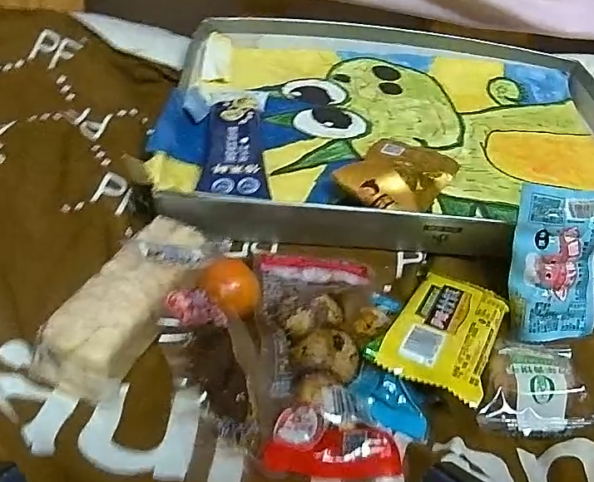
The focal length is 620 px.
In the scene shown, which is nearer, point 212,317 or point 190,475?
point 190,475

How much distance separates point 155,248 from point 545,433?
0.214m

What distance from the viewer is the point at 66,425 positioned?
228 mm

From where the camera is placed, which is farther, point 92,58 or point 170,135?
point 92,58

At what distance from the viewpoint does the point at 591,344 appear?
0.333 m

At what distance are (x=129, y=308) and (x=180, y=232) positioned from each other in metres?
0.079

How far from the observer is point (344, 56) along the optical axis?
21.13 inches

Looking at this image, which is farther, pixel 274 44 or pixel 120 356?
pixel 274 44

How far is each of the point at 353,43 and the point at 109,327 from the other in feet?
1.267

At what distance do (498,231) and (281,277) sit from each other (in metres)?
0.132

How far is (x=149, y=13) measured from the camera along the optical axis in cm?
54.3

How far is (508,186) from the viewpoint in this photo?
0.427 metres

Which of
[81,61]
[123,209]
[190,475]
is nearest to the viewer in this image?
[190,475]

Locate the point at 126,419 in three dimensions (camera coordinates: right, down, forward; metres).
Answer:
(-0.070, 0.074, 0.241)

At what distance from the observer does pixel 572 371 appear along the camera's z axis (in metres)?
0.287

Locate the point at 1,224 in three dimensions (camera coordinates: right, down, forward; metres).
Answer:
(-0.155, -0.012, 0.299)

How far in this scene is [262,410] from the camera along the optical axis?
0.830 ft

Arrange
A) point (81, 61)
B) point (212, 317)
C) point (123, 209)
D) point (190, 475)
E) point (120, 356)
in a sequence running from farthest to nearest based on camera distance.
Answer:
1. point (81, 61)
2. point (123, 209)
3. point (212, 317)
4. point (120, 356)
5. point (190, 475)

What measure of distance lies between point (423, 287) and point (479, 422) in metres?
0.089

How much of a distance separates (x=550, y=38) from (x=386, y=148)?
28.6 centimetres

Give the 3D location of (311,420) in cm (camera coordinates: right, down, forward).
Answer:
(0.7, 7.3, 24.5)

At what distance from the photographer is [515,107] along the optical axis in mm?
509

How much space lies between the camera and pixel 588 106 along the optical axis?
0.507 metres
